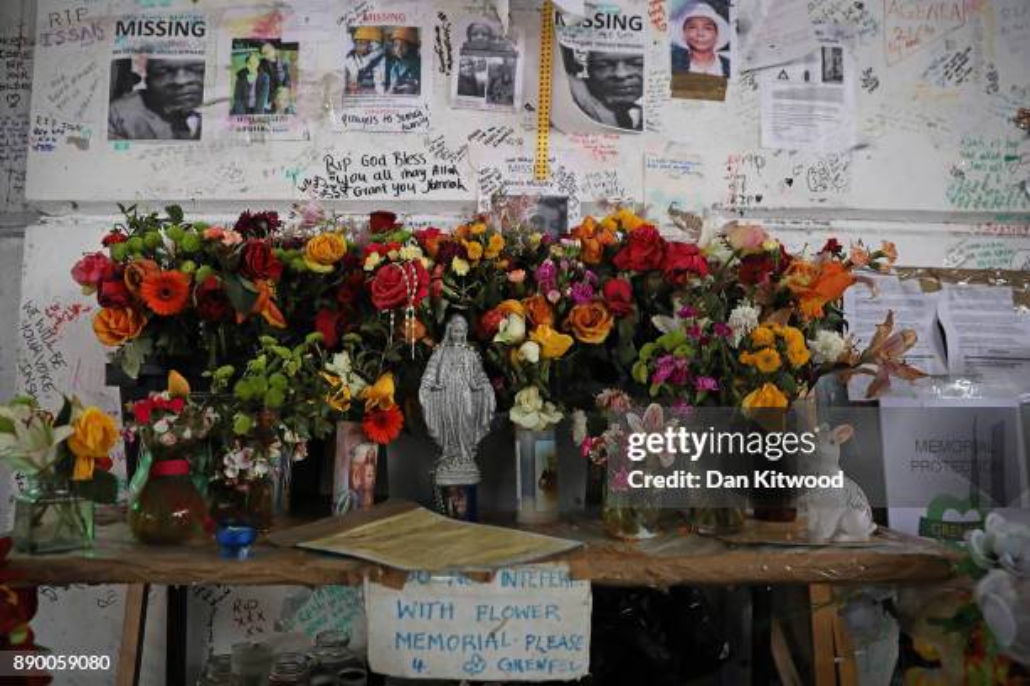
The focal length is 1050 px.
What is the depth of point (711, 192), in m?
2.15
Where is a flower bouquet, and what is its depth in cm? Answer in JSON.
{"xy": [170, 464], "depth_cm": 146.2}
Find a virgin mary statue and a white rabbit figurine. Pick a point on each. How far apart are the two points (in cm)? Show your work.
Virgin mary statue: pixel (456, 404), depth ≈ 155.4 cm
White rabbit figurine: pixel (837, 503), depth ≈ 150.3 cm
Gap in the image plane ≈ 56.4 cm
Depth gap = 155.4 − 150.3 = 5.1 cm
Distance = √(gap in the image plane² + depth gap²) = √(56.4² + 5.1²) = 56.6 cm
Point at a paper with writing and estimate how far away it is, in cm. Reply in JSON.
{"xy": [482, 626], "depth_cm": 132.4}
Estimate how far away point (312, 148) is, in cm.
213.5
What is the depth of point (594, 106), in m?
2.14
